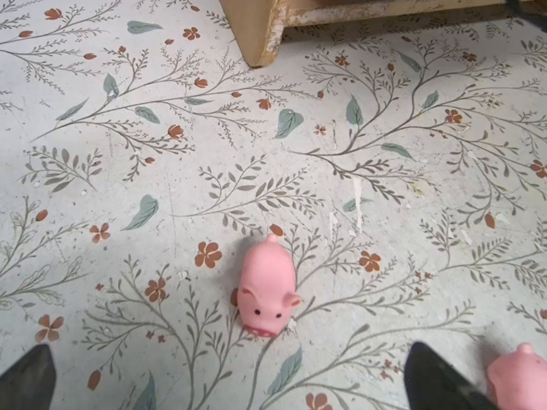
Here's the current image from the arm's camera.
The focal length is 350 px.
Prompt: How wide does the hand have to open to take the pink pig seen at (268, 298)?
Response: 32 mm

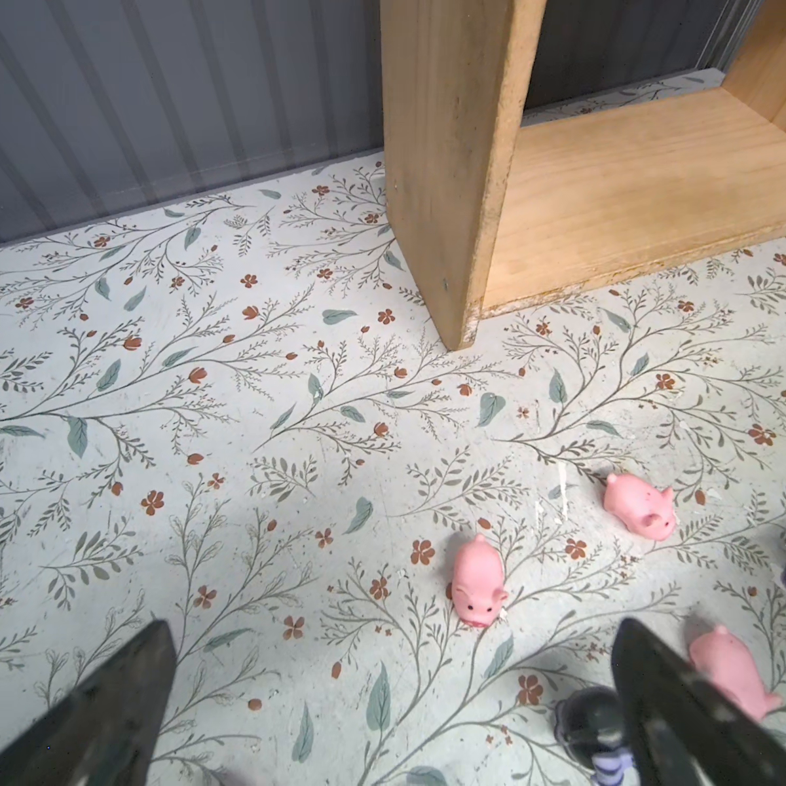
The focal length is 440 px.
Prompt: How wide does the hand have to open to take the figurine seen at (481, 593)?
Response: 33 mm

